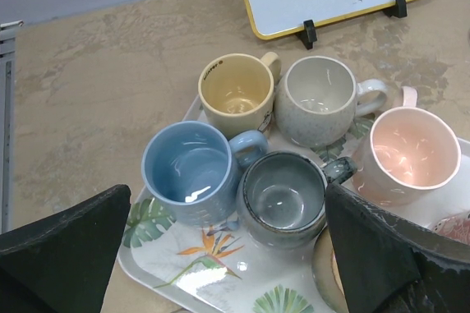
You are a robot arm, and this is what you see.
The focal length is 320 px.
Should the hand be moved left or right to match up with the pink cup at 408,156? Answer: It's right for the pink cup at 408,156.
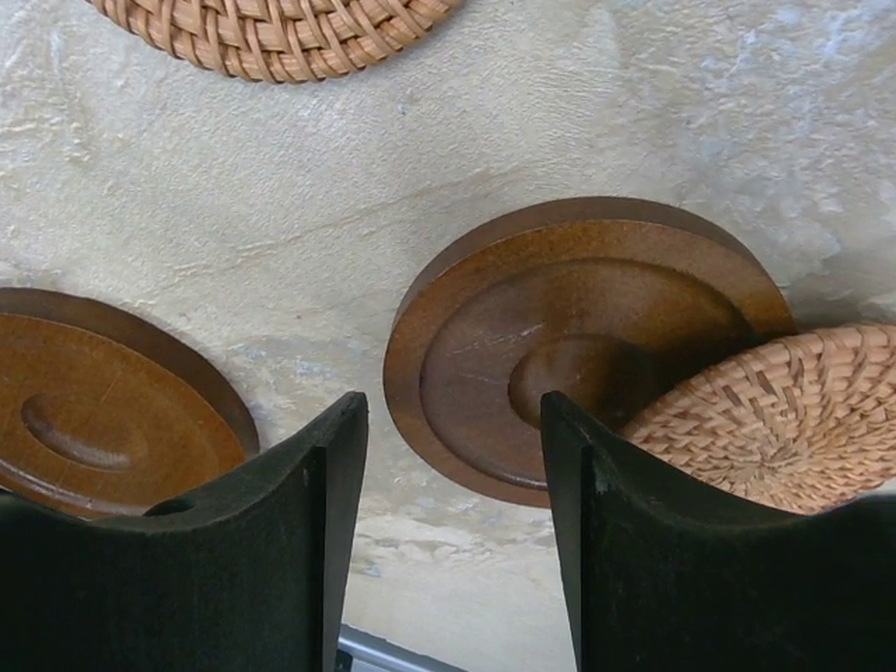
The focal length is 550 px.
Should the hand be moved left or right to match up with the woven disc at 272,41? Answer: It's left for the woven disc at 272,41.
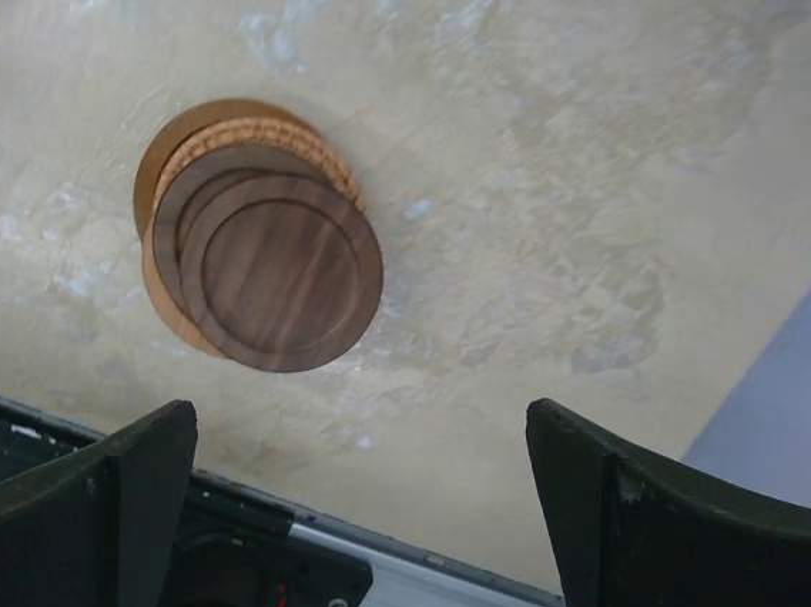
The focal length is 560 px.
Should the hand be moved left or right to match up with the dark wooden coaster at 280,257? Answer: It's left for the dark wooden coaster at 280,257.
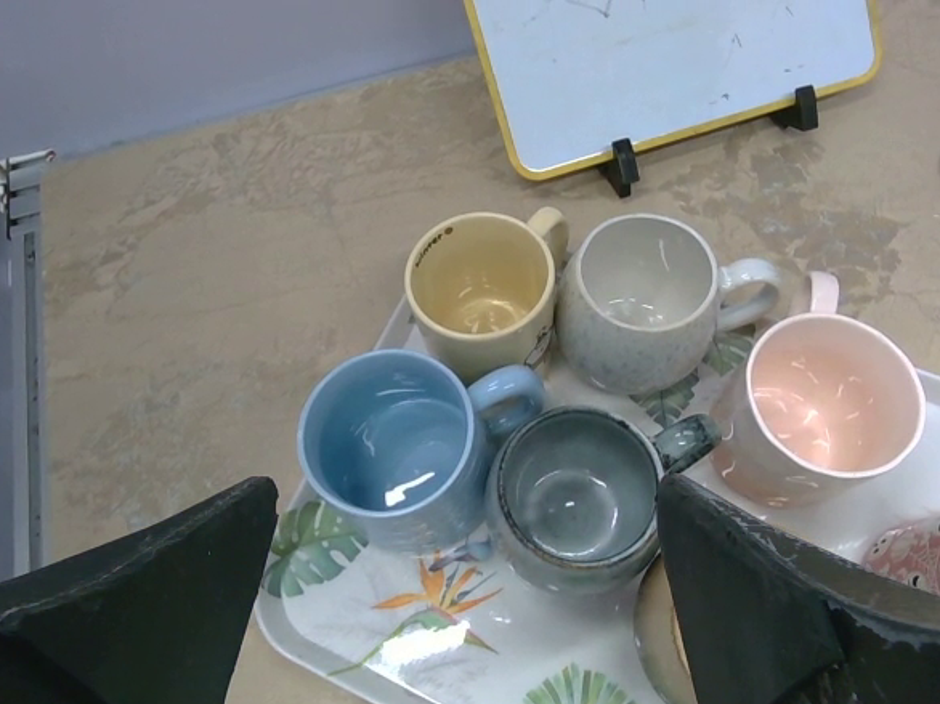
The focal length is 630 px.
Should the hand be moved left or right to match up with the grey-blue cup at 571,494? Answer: It's right for the grey-blue cup at 571,494.
